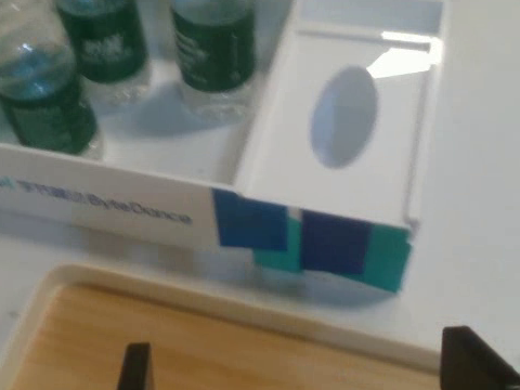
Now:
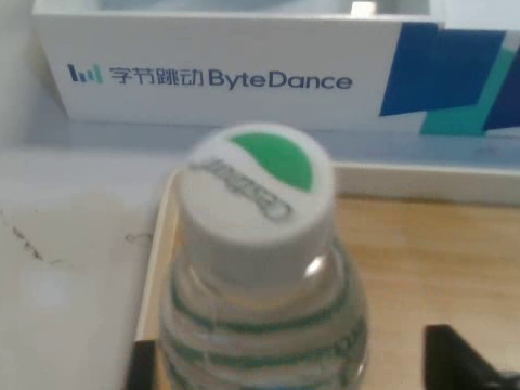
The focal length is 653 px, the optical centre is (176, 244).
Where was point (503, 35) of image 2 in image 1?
[285, 208]
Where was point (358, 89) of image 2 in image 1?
[196, 225]
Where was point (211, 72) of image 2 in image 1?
[90, 195]
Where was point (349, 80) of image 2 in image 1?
[188, 218]
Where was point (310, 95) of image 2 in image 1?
[164, 223]
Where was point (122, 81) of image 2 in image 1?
[27, 191]
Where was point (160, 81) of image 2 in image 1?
[55, 195]
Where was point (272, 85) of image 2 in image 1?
[135, 211]
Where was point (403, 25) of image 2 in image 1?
[213, 189]
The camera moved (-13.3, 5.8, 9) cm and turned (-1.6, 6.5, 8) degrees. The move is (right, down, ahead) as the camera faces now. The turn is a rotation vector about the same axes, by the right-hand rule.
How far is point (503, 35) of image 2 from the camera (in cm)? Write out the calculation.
Match in image 1: (285, 208)
Lens distortion: small
Without the rotation = (285, 208) rotated by (1.6, -6.5, -8) degrees = (203, 181)
Parallax in x = 203 - 503 = -300 px
Pixels from centre = 203 - 176 = 27 px
Depth = (focal length * move right - pixels from centre * move ahead) / parallax = (653 * (-13.3) - 27 * 9) / (-300) = (-8684.9 - 243) / (-300) = -8927.9 / (-300) = 29.8 cm
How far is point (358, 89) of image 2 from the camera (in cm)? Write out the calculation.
Match in image 1: (196, 225)
Lens distortion: small
Without the rotation = (196, 225) rotated by (1.6, -6.5, -8) degrees = (118, 209)
Parallax in x = 118 - 358 = -240 px
Pixels from centre = 118 - 176 = -58 px
Depth = (focal length * move right - pixels from centre * move ahead) / parallax = (653 * (-13.3) - (-58) * 9) / (-240) = (-8684.9 - (-522)) / (-240) = -8162.9 / (-240) = 34.0 cm
